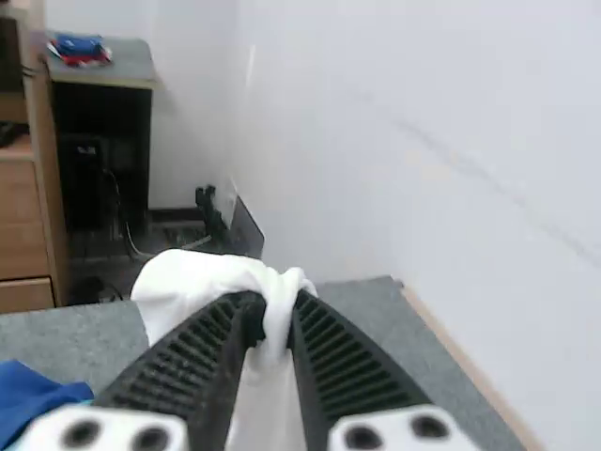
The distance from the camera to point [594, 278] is 42.8 centimeters.
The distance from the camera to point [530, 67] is 48.2 centimeters.
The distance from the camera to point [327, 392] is 8.6 centimeters.
